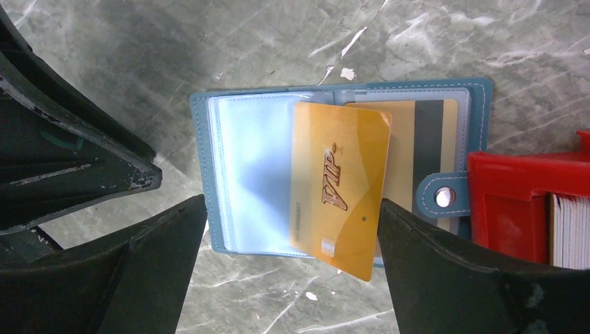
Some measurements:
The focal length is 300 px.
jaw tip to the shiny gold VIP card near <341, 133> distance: 43 millimeters
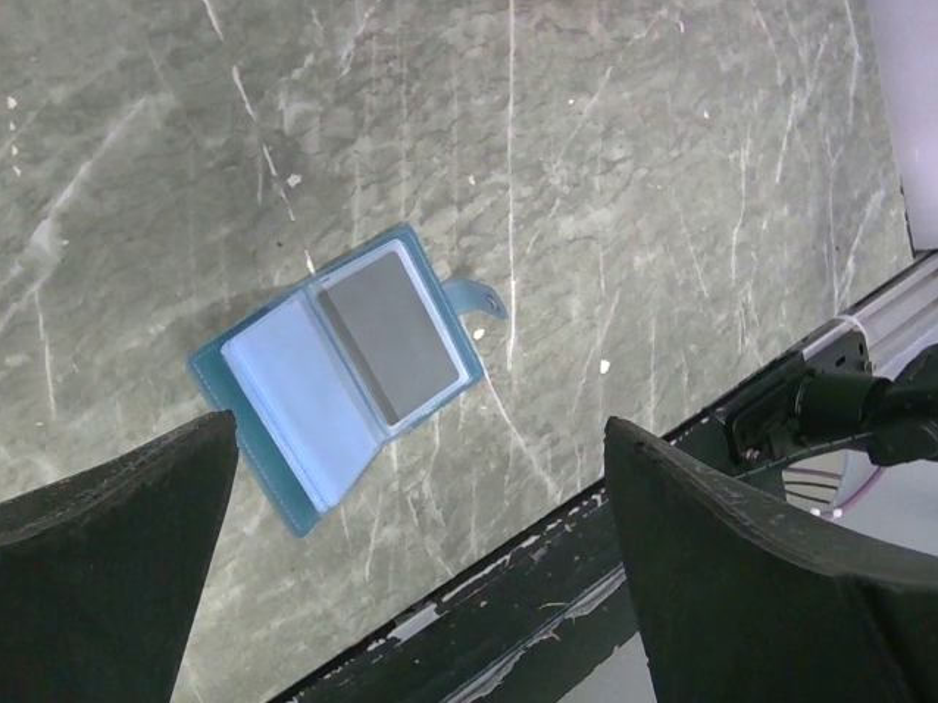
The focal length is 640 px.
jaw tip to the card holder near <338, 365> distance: 196 millimeters
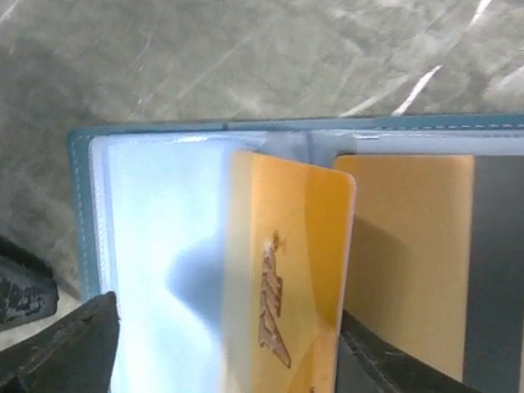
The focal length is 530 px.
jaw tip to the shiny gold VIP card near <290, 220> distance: 36 millimeters
